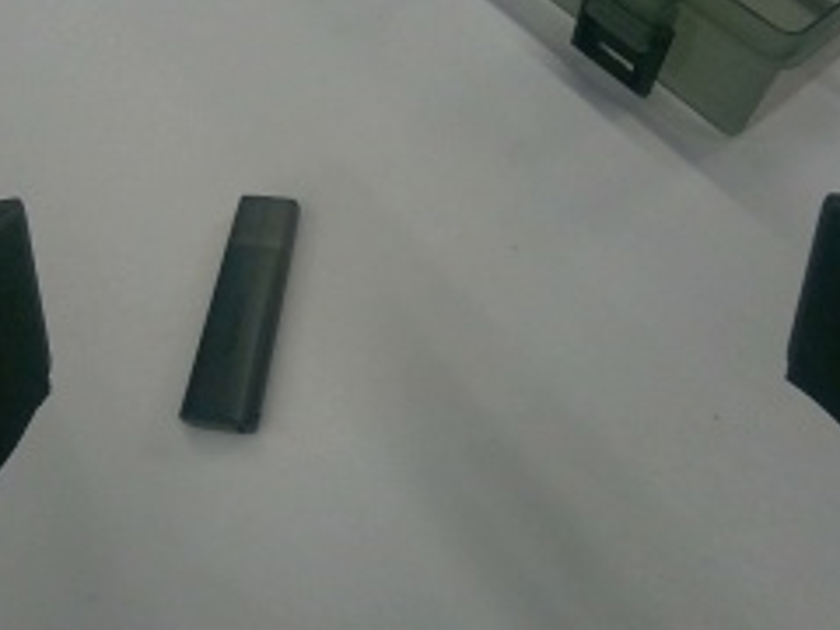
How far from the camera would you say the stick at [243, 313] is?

18.4cm

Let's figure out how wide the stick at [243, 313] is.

1.7cm

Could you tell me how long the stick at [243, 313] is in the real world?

6.1cm

